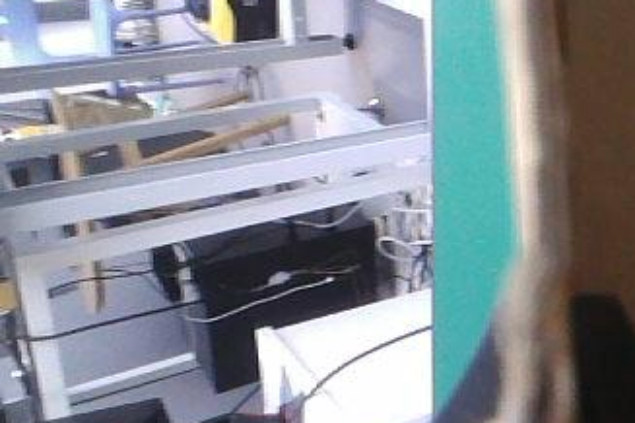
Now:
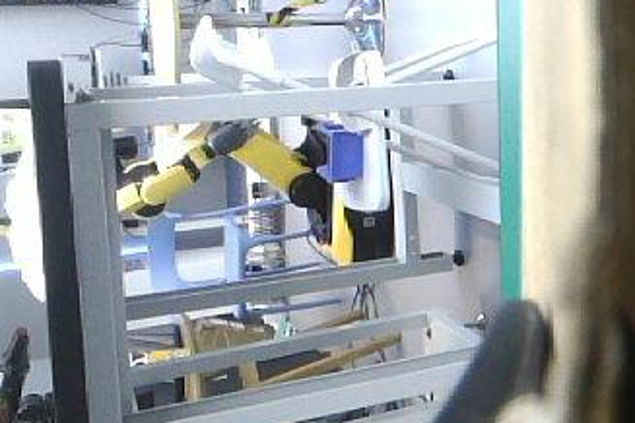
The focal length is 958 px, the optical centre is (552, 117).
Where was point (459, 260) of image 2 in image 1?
[350, 44]
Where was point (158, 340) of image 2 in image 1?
[27, 115]
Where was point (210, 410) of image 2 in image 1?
[91, 189]
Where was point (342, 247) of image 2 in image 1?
[222, 25]
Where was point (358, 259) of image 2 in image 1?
[240, 38]
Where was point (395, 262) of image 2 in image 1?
[281, 44]
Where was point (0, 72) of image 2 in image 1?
out of view
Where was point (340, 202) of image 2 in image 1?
out of view
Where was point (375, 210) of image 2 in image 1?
out of view
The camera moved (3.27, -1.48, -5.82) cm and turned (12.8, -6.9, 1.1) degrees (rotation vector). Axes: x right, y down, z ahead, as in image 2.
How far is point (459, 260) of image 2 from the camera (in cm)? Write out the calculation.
Match in image 1: (350, 44)
Lens distortion: small
With the camera's turn undone = (350, 44) rotated by (-12.8, 6.9, -1.1) degrees = (468, 262)
Disparity in x = 468 − 459 = 9 px, too small to triangulate
Depth ≈ 312.5 cm
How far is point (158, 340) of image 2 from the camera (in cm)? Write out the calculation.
Match in image 1: (27, 115)
Lens distortion: too large to triangulate
Depth ≈ 311.6 cm
